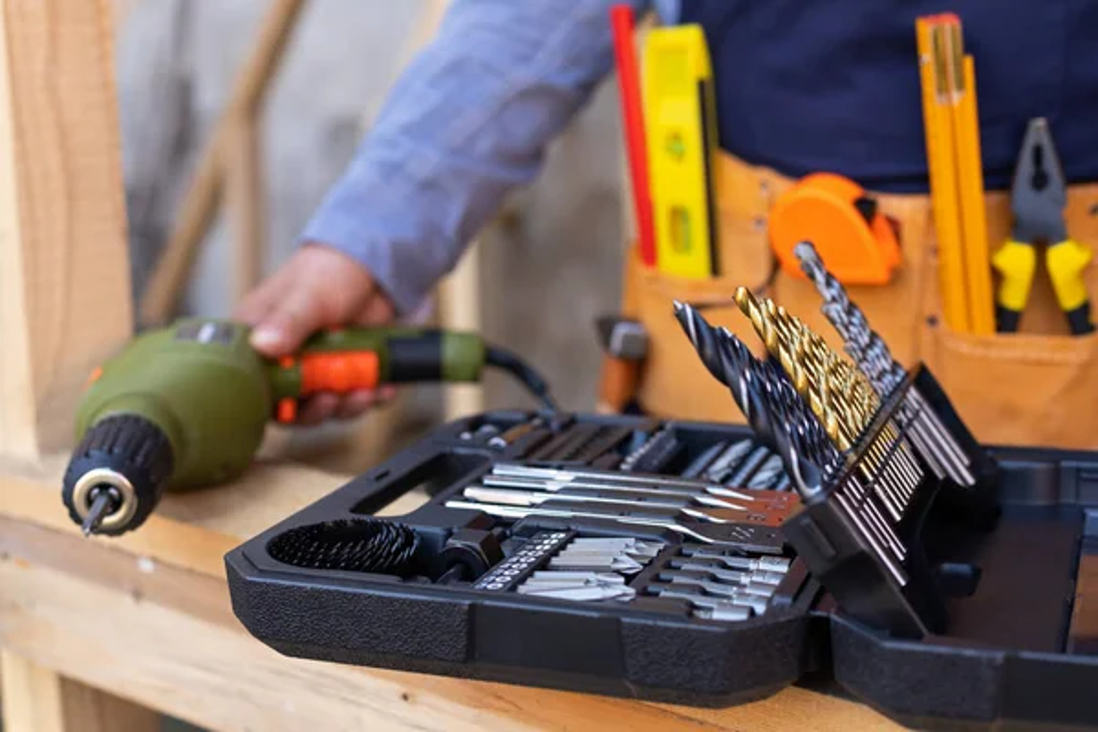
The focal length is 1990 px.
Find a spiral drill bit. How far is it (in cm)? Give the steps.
Position in the image: (884, 370)
Endpoints: (796, 246), (967, 484)
Span in the image = sqrt((967 - 796)^2 + (484 - 246)^2) = 293 px
Real span: about 13.9 cm
Distance from the camera = focal length * real span / span in the image = 1990 * 13.9 / 293 = 94.4 cm
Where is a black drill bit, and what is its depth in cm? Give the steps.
Position in the image: (765, 403)
Endpoints: (679, 302), (826, 480)
Span in the image = sqrt((826 - 679)^2 + (480 - 302)^2) = 231 px
Real span: about 9.3 cm
Distance from the camera = focal length * real span / span in the image = 1990 * 9.3 / 231 = 80.1 cm
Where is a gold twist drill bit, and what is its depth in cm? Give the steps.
Position in the image: (795, 365)
Endpoints: (743, 288), (850, 447)
Span in the image = sqrt((850 - 743)^2 + (447 - 288)^2) = 192 px
Real span: about 8.0 cm
Distance from the camera = focal length * real span / span in the image = 1990 * 8.0 / 192 = 82.9 cm
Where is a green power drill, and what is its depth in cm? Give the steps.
Position in the image: (231, 403)
Endpoints: (74, 451), (480, 337)
Span in the image = sqrt((480 - 74)^2 + (451 - 337)^2) = 422 px
Real span: about 24.5 cm
Distance from the camera = focal length * real span / span in the image = 1990 * 24.5 / 422 = 115.5 cm
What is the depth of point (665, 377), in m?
1.46
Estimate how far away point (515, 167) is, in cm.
153.5
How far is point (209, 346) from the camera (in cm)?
119.8
